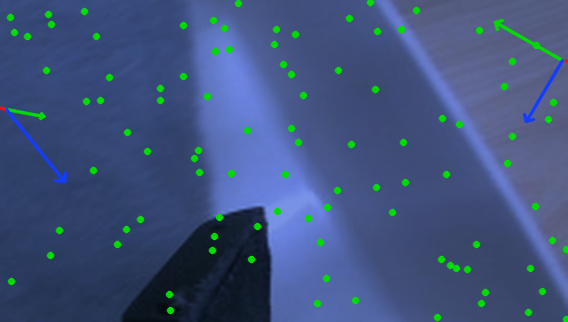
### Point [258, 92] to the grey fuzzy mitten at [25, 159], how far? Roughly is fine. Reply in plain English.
That's roughly 10 centimetres.

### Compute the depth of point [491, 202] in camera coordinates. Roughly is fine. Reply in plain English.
Its depth is about 16 centimetres.

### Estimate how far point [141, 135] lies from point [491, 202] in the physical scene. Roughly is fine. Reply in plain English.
15 centimetres or so.

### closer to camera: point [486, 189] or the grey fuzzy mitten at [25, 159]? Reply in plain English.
Point [486, 189] is closer.

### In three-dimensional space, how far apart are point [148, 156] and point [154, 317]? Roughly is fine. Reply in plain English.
Looks like 19 centimetres.

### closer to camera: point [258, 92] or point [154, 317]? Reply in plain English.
Looks like point [154, 317].

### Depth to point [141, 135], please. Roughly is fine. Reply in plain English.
The depth is 25 centimetres.

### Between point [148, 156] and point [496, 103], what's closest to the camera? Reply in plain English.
That's point [148, 156].

